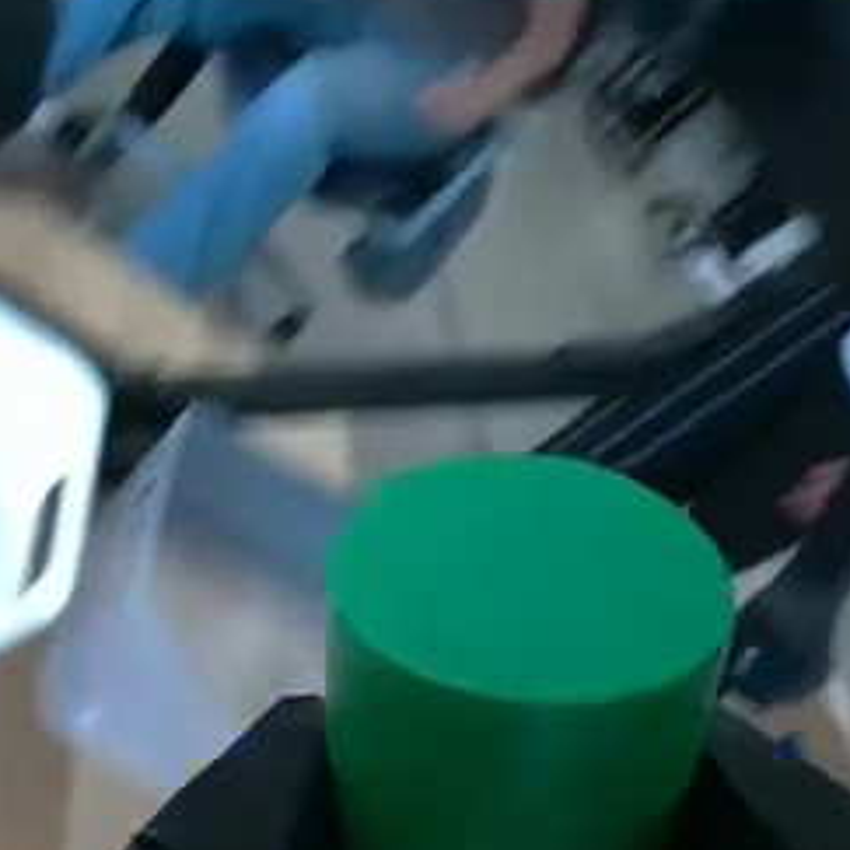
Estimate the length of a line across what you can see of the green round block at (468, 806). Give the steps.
Actual span ≈ 2.6 cm
Opposite edges: (337, 806), (676, 806)
Span in the image = 676 − 337 = 339 px
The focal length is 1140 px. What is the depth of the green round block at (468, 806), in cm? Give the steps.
Distance from the camera = focal length × actual span ÷ span in the image = 1140 × 2.6 ÷ 339 = 8.7 cm
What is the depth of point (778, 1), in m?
0.18
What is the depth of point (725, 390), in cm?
54.9
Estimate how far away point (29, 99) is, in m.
0.43
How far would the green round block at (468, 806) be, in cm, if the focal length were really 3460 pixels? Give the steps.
Distance from the camera = focal length × actual span ÷ span in the image = 3460 × 2.6 ÷ 339 = 26.5 cm
